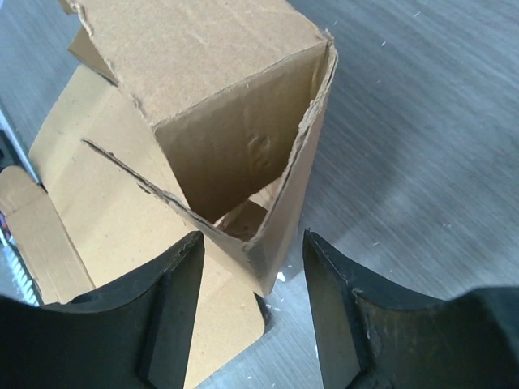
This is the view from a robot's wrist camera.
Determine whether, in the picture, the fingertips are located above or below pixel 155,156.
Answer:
In the picture, the fingertips are below pixel 155,156.
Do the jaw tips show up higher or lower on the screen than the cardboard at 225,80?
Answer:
The jaw tips are lower in the picture.
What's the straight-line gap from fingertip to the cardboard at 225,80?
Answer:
Estimated at 8.3 centimeters.
